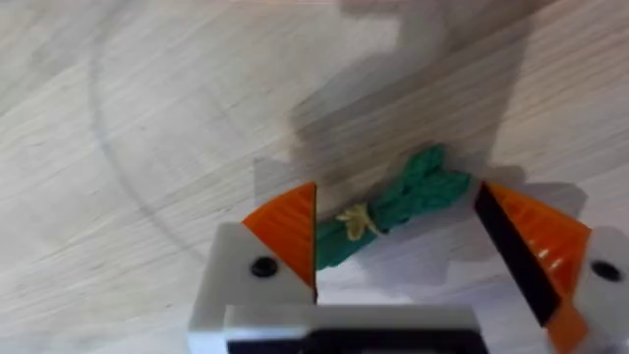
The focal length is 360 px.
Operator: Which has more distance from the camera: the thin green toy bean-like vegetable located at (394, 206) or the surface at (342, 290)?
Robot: The surface at (342, 290).
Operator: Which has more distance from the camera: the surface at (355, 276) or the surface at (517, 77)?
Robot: The surface at (355, 276).
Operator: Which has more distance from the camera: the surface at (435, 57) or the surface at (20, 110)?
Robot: The surface at (20, 110).
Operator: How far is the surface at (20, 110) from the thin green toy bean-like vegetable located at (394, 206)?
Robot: Estimated: 0.234 m.
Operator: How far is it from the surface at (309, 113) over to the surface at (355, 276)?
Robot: About 0.113 m.
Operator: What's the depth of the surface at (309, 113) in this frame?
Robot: Its depth is about 0.194 m.
